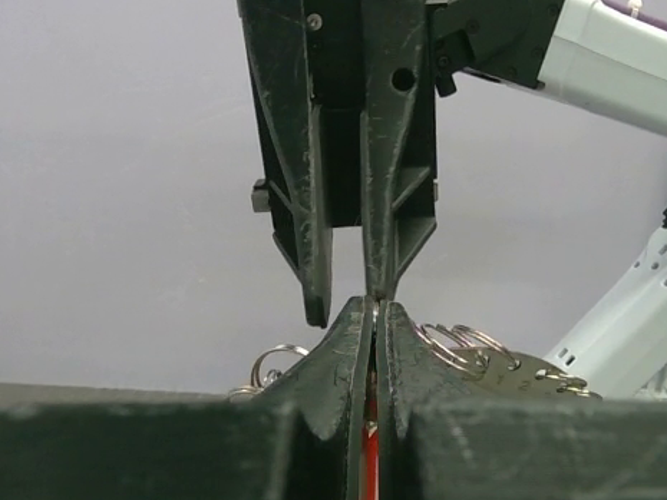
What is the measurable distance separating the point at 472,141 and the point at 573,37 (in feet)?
1.196

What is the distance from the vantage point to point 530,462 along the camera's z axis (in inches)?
1.25

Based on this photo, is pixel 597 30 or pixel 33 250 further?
pixel 33 250

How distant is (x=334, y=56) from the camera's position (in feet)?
0.679

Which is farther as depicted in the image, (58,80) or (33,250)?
(33,250)

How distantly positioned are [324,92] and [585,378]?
0.285m

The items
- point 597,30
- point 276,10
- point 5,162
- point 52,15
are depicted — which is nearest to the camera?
point 276,10

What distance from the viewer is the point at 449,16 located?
268mm

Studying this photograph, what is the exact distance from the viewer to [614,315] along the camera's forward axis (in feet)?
1.238

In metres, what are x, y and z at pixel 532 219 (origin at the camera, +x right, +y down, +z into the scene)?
(0.246, -0.037, 0.676)

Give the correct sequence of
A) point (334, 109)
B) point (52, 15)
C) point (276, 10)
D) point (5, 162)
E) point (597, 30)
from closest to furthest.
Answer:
point (276, 10) < point (334, 109) < point (597, 30) < point (52, 15) < point (5, 162)

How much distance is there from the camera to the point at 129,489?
33 mm

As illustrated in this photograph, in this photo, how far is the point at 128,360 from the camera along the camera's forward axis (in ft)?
2.582

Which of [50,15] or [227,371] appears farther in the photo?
[227,371]

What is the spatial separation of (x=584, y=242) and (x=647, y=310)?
13.23 inches

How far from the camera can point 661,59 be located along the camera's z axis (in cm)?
30.1

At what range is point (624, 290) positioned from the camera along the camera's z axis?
385mm

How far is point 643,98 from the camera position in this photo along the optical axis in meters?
0.309

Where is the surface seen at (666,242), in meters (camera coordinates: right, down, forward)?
(0.234, -0.005, 0.375)

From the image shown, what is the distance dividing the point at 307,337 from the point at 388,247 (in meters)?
0.595

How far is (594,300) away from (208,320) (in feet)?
1.658

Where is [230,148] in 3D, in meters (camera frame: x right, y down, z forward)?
(-0.122, -0.121, 0.680)

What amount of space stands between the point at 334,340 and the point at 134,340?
72.6 centimetres
